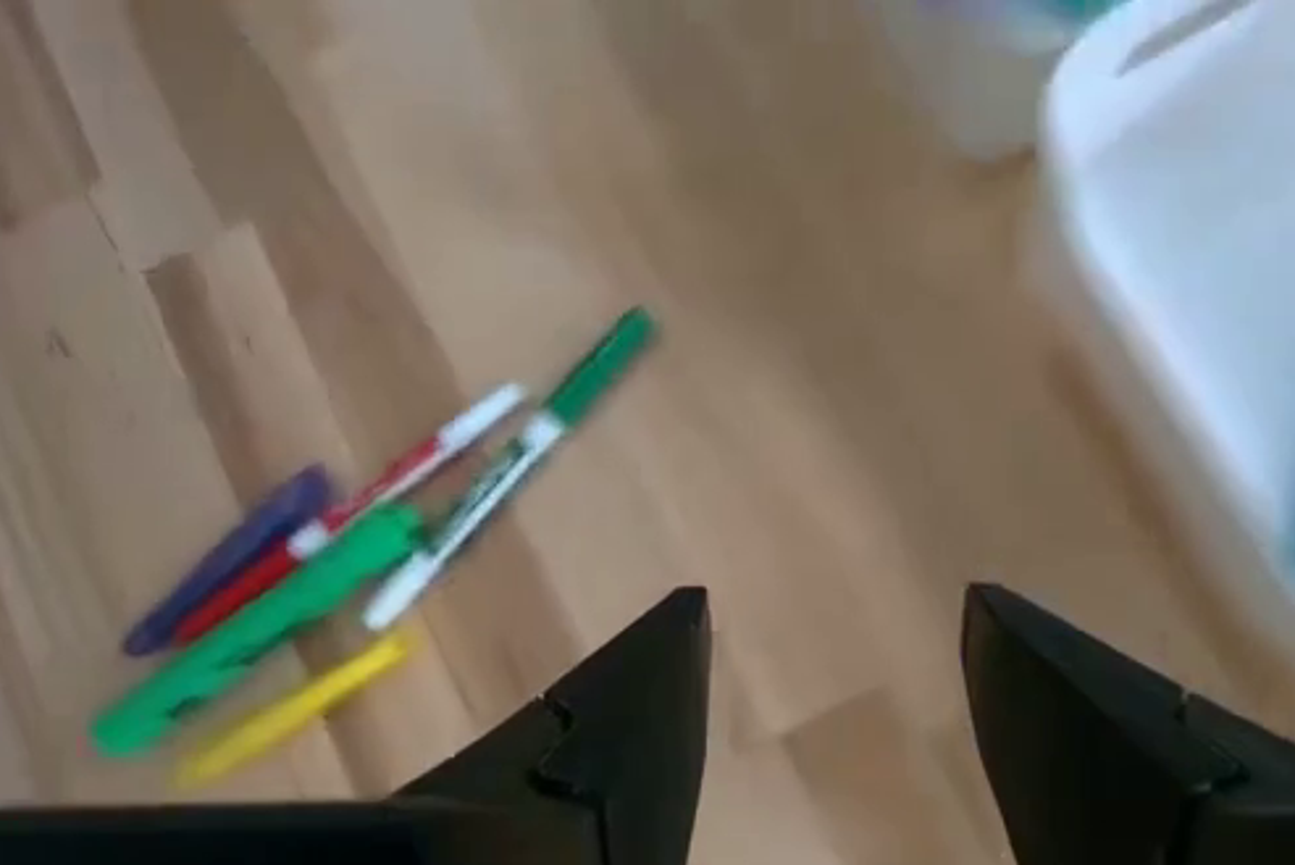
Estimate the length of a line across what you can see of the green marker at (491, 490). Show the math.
True span ~ 13.8 cm
Edge pixels: (370, 628), (647, 315)
Span in pixels = sqrt((647 - 370)**2 + (628 - 315)**2) = 418 px
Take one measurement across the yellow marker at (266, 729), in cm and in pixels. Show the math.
True span ~ 9.1 cm
Edge pixels: (180, 783), (412, 638)
Span in pixels = sqrt((412 - 180)**2 + (783 - 638)**2) = 274 px
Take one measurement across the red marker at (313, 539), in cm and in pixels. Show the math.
True span ~ 14.2 cm
Edge pixels: (172, 640), (520, 391)
Span in pixels = sqrt((520 - 172)**2 + (640 - 391)**2) = 428 px
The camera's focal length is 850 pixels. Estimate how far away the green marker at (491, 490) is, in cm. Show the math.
Distance = focal length * true span / span in pixels = 850 * 13.8 / 418 = 28.1 cm
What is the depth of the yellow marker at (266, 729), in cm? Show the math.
Distance = focal length * true span / span in pixels = 850 * 9.1 / 274 = 28.2 cm
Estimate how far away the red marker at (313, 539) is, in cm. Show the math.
Distance = focal length * true span / span in pixels = 850 * 14.2 / 428 = 28.2 cm
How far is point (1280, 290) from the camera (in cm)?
27.5
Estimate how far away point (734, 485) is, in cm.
28.3
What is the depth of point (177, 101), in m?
0.315
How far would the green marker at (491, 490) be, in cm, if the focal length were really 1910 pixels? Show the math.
Distance = focal length * true span / span in pixels = 1910 * 13.8 / 418 = 63.1 cm
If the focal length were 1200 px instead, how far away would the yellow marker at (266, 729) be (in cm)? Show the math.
Distance = focal length * true span / span in pixels = 1200 * 9.1 / 274 = 39.9 cm
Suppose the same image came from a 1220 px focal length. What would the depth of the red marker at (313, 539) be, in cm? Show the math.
Distance = focal length * true span / span in pixels = 1220 * 14.2 / 428 = 40.5 cm
